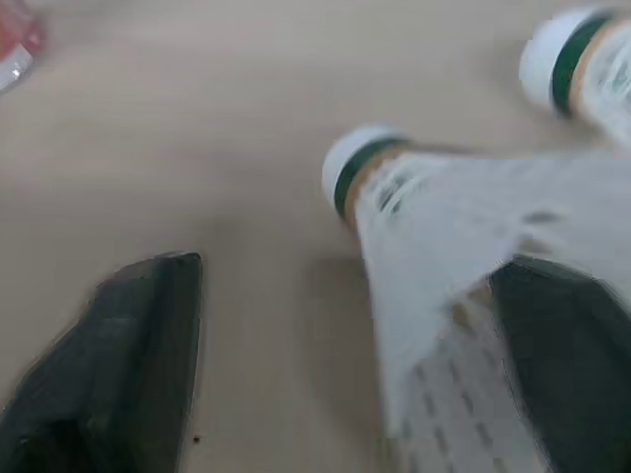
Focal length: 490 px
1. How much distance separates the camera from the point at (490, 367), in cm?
approximately 9.5 centimetres
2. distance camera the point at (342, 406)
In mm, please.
approximately 105 millimetres
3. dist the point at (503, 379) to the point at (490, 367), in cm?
approximately 0.3 centimetres
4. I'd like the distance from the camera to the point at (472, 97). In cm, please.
approximately 15.4 centimetres
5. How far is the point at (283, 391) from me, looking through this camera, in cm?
approximately 10.8 centimetres
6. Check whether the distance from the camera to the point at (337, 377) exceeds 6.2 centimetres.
yes
